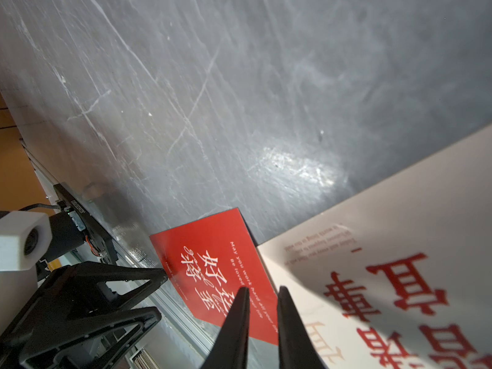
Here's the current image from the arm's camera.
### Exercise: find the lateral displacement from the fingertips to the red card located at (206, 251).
For the red card located at (206, 251): 41 mm to the left.

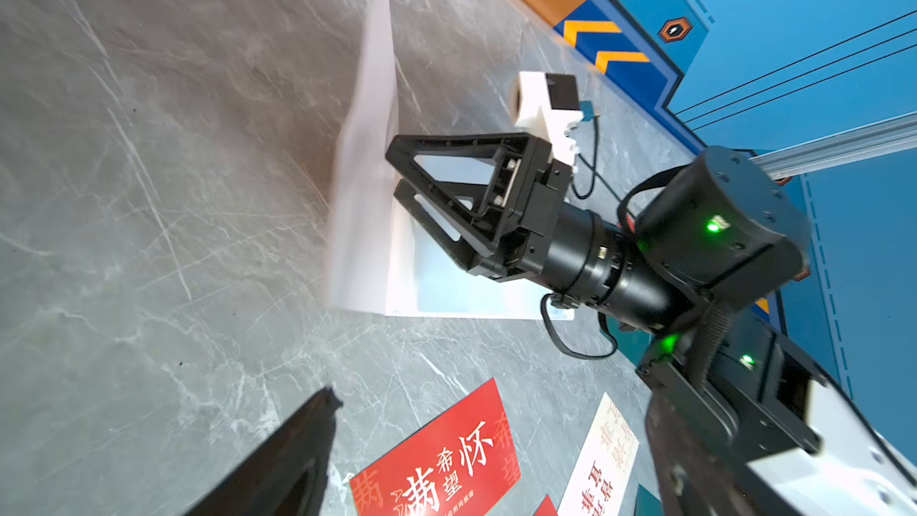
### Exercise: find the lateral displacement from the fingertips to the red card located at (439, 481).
For the red card located at (439, 481): 45 mm to the left.

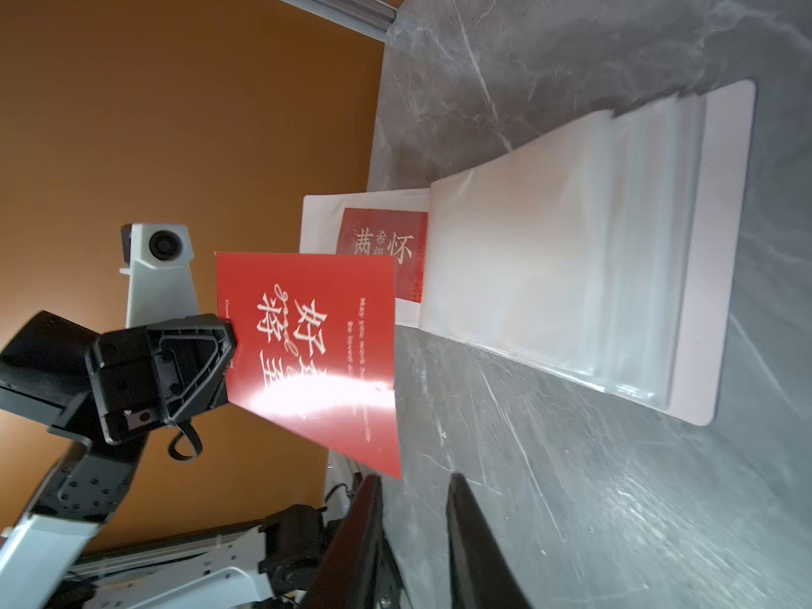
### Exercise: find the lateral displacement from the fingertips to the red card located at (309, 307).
For the red card located at (309, 307): 55 mm to the left.

